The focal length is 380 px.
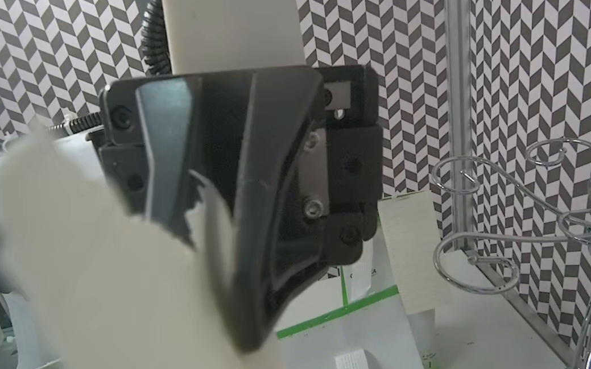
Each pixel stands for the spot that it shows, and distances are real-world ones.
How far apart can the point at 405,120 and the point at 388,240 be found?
0.36m

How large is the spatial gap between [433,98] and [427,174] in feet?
0.49

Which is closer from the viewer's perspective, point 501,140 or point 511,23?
point 511,23

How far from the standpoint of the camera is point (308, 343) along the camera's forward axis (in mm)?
320

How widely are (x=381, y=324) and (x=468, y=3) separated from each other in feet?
1.93

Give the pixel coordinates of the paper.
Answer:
(144, 307)

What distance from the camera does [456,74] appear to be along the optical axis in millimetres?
737

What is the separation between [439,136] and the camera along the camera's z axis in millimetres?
805

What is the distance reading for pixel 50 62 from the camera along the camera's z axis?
68.7cm

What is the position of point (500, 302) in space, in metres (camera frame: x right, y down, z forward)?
(0.363, 0.196, 0.705)

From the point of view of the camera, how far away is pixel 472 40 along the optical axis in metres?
0.70

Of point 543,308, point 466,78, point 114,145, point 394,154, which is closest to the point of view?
point 114,145

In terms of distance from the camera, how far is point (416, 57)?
29.48 inches

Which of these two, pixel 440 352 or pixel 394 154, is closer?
pixel 440 352

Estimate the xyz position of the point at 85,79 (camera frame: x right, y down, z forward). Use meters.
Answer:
(-0.401, -0.187, 0.702)

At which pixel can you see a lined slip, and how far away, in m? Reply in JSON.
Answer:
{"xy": [409, 248], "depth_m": 0.503}

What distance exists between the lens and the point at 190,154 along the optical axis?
0.320 feet

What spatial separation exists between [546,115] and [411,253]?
0.871 ft

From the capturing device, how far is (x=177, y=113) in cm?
10.9
